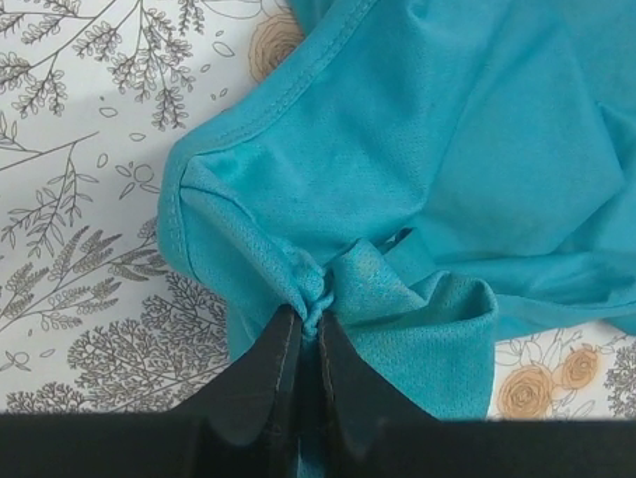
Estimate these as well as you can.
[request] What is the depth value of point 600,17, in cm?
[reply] ~28.0cm
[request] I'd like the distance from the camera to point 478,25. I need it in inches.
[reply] ~8.4in
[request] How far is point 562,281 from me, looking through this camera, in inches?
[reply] ~11.2in
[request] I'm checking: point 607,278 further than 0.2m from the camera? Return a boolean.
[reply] true
